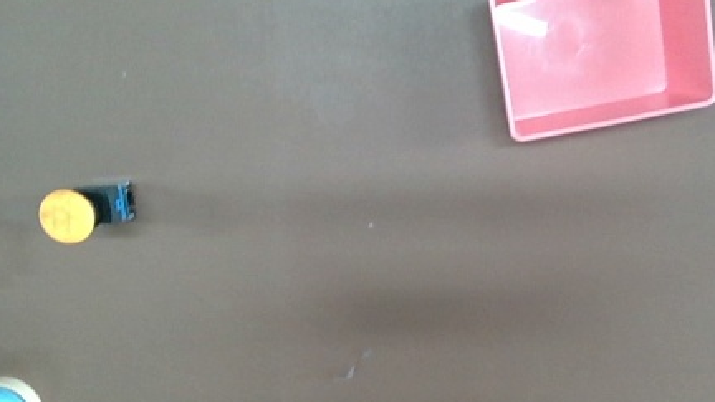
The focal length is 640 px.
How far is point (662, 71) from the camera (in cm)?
50.1
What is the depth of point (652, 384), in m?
0.564
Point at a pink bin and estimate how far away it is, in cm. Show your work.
Position in the image: (604, 38)
Opposite edges: (500, 62), (711, 19)
Size in the image = √((711 - 500)² + (62 - 19)²) = 215 px
Real size ≈ 15.1 cm
Depth = focal length × real size / size in the image = 640 × 15.1 / 215 = 44.9 cm
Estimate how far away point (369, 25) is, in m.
0.497
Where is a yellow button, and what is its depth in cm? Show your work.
Position in the image: (67, 212)
Opposite edges: (41, 203), (93, 229)
Size in the image = √((93 - 41)² + (229 - 203)²) = 58 px
Real size ≈ 4.1 cm
Depth = focal length × real size / size in the image = 640 × 4.1 / 58 = 45.2 cm
